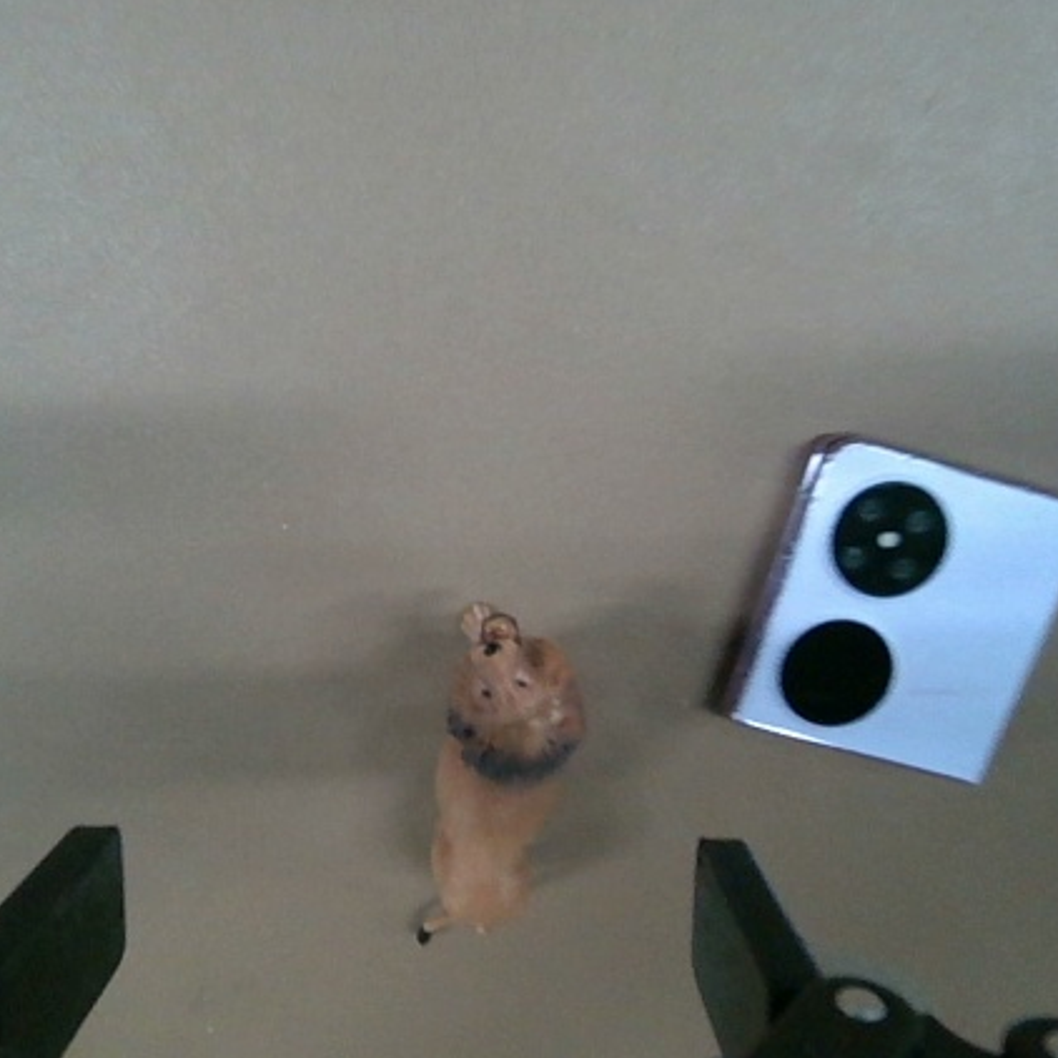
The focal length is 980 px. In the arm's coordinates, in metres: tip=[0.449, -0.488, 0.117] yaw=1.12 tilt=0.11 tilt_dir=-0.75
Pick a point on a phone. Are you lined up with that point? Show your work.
Phone: at (903, 643)
Going straight down, the gripper lands at: (450, 658)
Error right in the picture ~ 0.125 m
Error up in the picture ~ 0.008 m
Picture right, in the arm's axes = (cos(yaw), sin(yaw)) = (cos(1.12), sin(1.12)) = (0.436, 0.900)
Picture up, in the arm's axes = (-sin(yaw), cos(yaw)) = (-0.900, 0.436)
Move = error right * picture right + error up * picture up = 0.125 * (0.436, 0.900) + 0.008 * (-0.900, 0.436) = (0.047, 0.116) m
Goal = tip + move = (0.449, -0.488) + (0.047, 0.116) = (0.496, -0.372) m
Length of the move = sqrt(0.047**2 + 0.116**2) = 0.125 m
Lined up (within 0.02 m)? 0.125 >= 0.02, so no
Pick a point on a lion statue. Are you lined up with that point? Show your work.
Lion statue: at (502, 780)
Going straight down, the gripper lands at: (450, 658)
Error right in the picture ~ 0.015 m
Error up in the picture ~ -0.008 m
Picture right, in the arm's axes = (cos(yaw), sin(yaw)) = (cos(1.12), sin(1.12)) = (0.436, 0.900)
Picture up, in the arm's axes = (-sin(yaw), cos(yaw)) = (-0.900, 0.436)
Move = error right * picture right + error up * picture up = 0.015 * (0.436, 0.900) + (-0.008) * (-0.900, 0.436) = (0.014, 0.010) m
Goal = tip + move = (0.449, -0.488) + (0.014, 0.010) = (0.463, -0.478) m
Length of the move = sqrt(0.014**2 + 0.010**2) = 0.017 m
Lined up (within 0.02 m)? 0.017 < 0.02, so yes
